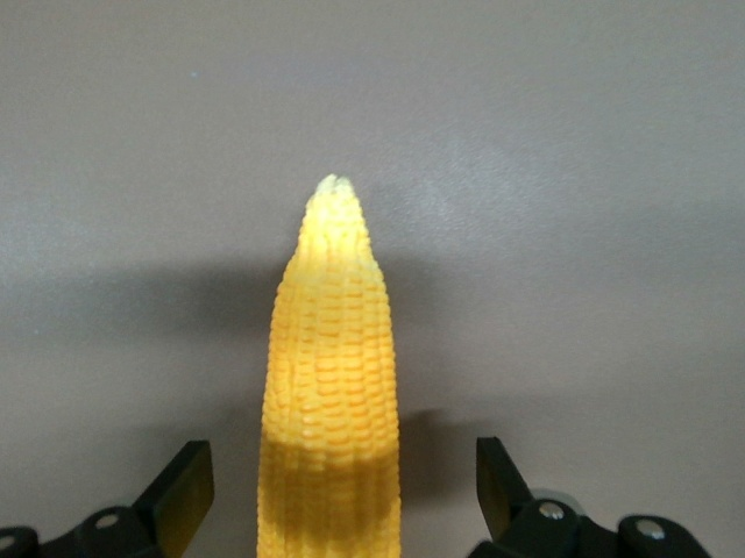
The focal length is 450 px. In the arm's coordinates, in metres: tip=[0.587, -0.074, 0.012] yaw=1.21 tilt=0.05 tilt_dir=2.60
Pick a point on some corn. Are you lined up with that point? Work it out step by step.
Corn: at (330, 500)
Going straight down, the gripper lands at: (345, 444)
Error right in the picture ≈ -0.004 m
Error up in the picture ≈ -0.005 m
Picture right, in the arm's axes = (cos(yaw), sin(yaw)) = (cos(1.21), sin(1.21)) = (0.353, 0.936)
Picture up, in the arm's axes = (-sin(yaw), cos(yaw)) = (-0.936, 0.353)
Move = error right × picture right + error up × picture up = -0.004 × (0.353, 0.936) + (-0.005) × (-0.936, 0.353) = (0.003, -0.006) m
New position = tip + move = (0.587, -0.074) + (0.003, -0.006) = (0.590, -0.080) m
Distance to move = √(0.003² + (-0.006)²) = 0.007 m
Lined up (within 0.02 m)? 0.007 < 0.02, so yes
